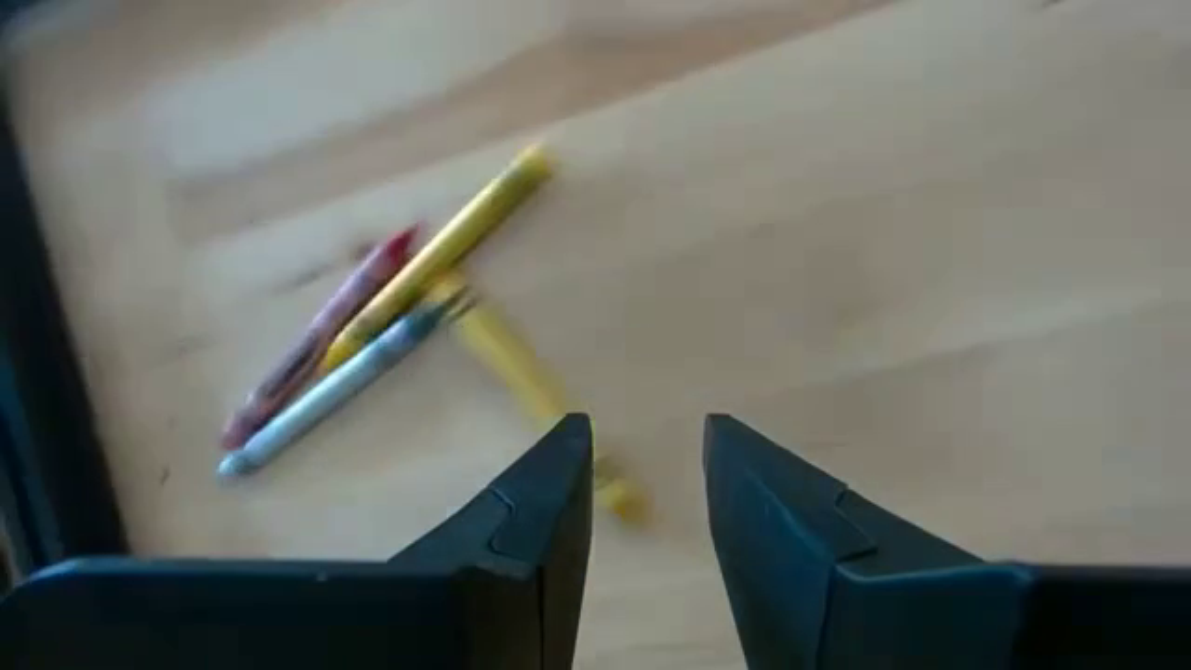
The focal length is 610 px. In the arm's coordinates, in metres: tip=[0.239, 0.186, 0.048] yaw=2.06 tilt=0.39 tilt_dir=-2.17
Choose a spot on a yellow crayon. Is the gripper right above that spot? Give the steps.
Yellow crayon: at (494, 203)
Spot straight below the gripper: (676, 409)
Error right in the image ≈ -0.050 m
Error up in the image ≈ 0.057 m
Image right, in the arm's axes = (cos(yaw), sin(yaw)) = (cos(2.06), sin(2.06)) = (-0.470, 0.883)
Image up, in the arm's axes = (-sin(yaw), cos(yaw)) = (-0.883, -0.470)
Move = error right × image right + error up × image up = -0.050 × (-0.470, 0.883) + 0.057 × (-0.883, -0.470) = (-0.027, -0.071) m
New position = tip + move = (0.239, 0.186) + (-0.027, -0.071) = (0.212, 0.115) m
Length of the move = √((-0.027)² + (-0.071)²) = 0.076 m
Lined up (within 0.02 m)? 0.076 ≥ 0.02, so no
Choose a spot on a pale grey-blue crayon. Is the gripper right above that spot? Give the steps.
Pale grey-blue crayon: at (412, 328)
Spot straight below the gripper: (676, 409)
Error right in the image ≈ -0.076 m
Error up in the image ≈ 0.023 m
Image right, in the arm's axes = (cos(yaw), sin(yaw)) = (cos(2.06), sin(2.06)) = (-0.470, 0.883)
Image up, in the arm's axes = (-sin(yaw), cos(yaw)) = (-0.883, -0.470)
Move = error right × image right + error up × image up = -0.076 × (-0.470, 0.883) + 0.023 × (-0.883, -0.470) = (0.015, -0.078) m
New position = tip + move = (0.239, 0.186) + (0.015, -0.078) = (0.254, 0.108) m
Length of the move = √(0.015² + (-0.078)²) = 0.079 m
Lined up (within 0.02 m)? 0.079 ≥ 0.02, so no
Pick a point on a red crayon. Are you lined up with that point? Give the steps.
Red crayon: at (391, 254)
Spot straight below the gripper: (676, 409)
Error right in the image ≈ -0.083 m
Error up in the image ≈ 0.045 m
Image right, in the arm's axes = (cos(yaw), sin(yaw)) = (cos(2.06), sin(2.06)) = (-0.470, 0.883)
Image up, in the arm's axes = (-sin(yaw), cos(yaw)) = (-0.883, -0.470)
Move = error right × image right + error up × image up = -0.083 × (-0.470, 0.883) + 0.045 × (-0.883, -0.470) = (-0.001, -0.094) m
New position = tip + move = (0.239, 0.186) + (-0.001, -0.094) = (0.238, 0.092) m
Length of the move = √((-0.001)² + (-0.094)²) = 0.094 m
Lined up (within 0.02 m)? 0.094 ≥ 0.02, so no
